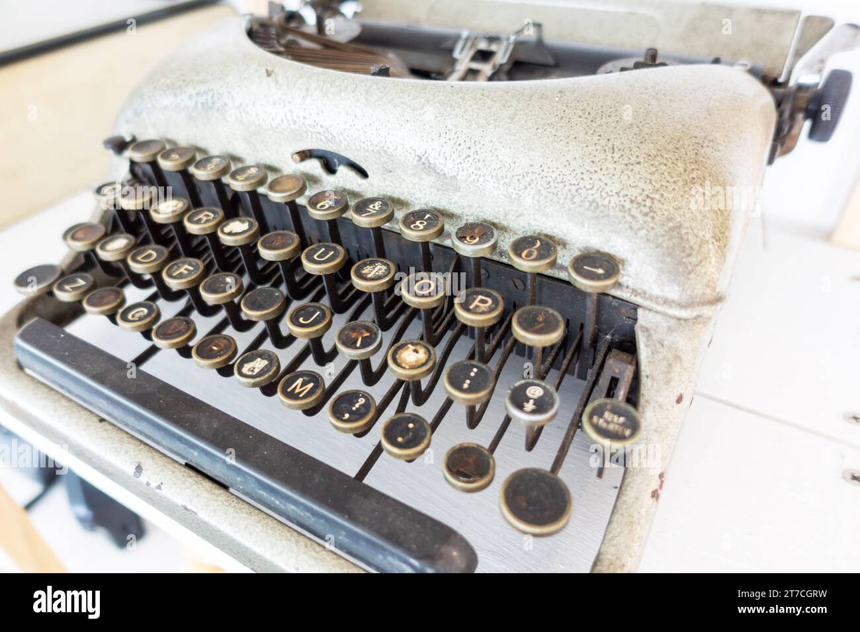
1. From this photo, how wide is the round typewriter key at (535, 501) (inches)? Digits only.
0.7
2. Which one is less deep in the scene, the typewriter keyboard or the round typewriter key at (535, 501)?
round typewriter key
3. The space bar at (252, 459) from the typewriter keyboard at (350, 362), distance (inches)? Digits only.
1.8
